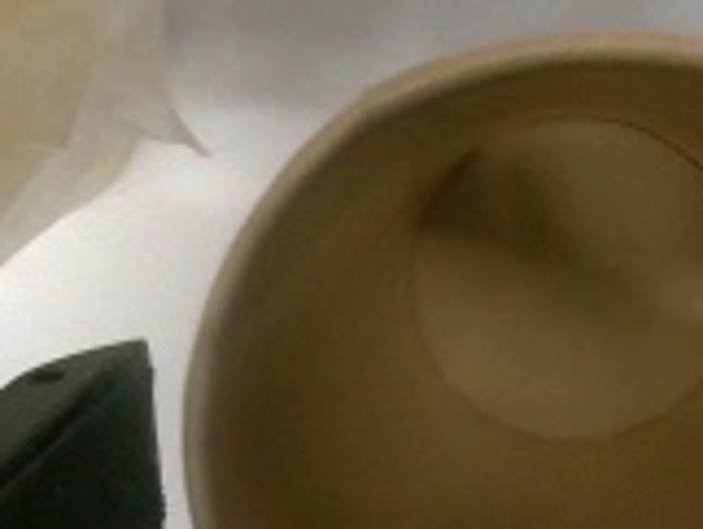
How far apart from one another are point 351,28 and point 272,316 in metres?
0.080

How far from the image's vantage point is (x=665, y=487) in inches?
4.89

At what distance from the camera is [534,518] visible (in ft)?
0.395

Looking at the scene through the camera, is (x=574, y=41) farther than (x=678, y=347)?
No

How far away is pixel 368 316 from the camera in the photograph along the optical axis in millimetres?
124

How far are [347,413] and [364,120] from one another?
0.047 meters

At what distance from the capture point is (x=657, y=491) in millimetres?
124

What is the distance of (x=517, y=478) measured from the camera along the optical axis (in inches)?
5.31

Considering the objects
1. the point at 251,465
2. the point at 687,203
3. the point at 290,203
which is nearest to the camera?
the point at 290,203

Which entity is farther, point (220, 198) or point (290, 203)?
point (220, 198)

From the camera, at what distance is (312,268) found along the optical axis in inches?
3.64

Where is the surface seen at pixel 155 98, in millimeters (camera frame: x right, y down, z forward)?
(-31, -26, 160)

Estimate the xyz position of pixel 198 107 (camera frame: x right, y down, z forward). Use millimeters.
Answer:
(-24, -25, 159)

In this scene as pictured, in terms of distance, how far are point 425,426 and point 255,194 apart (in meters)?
0.051

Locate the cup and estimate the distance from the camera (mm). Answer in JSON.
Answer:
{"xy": [622, 430], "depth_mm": 153}

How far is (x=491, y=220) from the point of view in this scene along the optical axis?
152 millimetres

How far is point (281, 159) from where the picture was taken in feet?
0.519

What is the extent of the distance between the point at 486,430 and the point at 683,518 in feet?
0.137
